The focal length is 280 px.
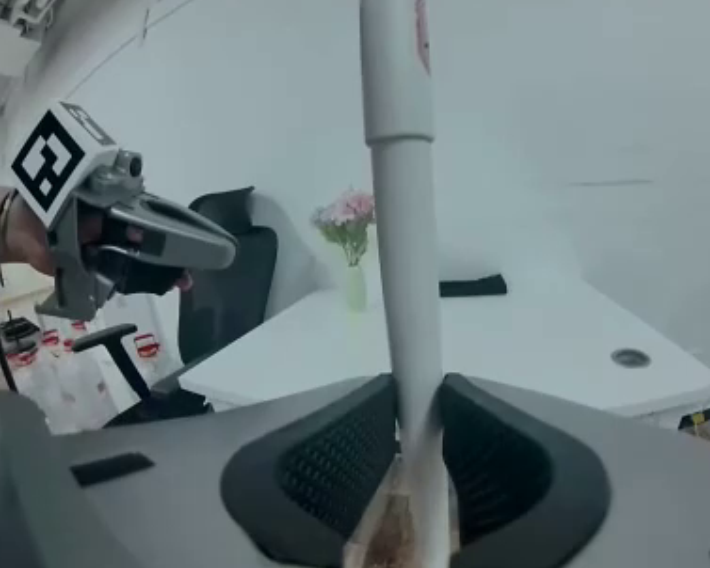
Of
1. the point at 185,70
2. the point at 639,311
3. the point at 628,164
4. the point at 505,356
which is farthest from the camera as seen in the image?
the point at 185,70

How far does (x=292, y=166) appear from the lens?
94.2 centimetres

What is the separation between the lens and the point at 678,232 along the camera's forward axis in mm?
542

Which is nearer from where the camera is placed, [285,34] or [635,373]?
[635,373]

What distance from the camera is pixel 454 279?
86.7cm

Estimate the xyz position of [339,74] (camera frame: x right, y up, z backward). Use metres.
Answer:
(-0.079, 0.674, -0.791)

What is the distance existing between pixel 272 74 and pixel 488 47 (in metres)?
0.751

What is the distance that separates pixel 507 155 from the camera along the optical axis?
27.45 inches

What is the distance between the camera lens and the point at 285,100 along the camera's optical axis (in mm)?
882

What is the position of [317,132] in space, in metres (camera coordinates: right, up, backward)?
(-0.142, 0.494, -0.876)

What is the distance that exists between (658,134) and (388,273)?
1082 millimetres

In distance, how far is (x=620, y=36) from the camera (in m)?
0.430

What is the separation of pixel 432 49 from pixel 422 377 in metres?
0.967

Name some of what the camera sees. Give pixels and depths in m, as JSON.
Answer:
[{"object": "handle", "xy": [398, 125], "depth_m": 0.078}]

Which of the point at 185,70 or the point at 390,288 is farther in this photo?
the point at 185,70

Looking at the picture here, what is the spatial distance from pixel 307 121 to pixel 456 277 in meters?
0.719

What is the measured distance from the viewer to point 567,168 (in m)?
0.640

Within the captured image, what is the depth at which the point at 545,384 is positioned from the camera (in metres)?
0.351
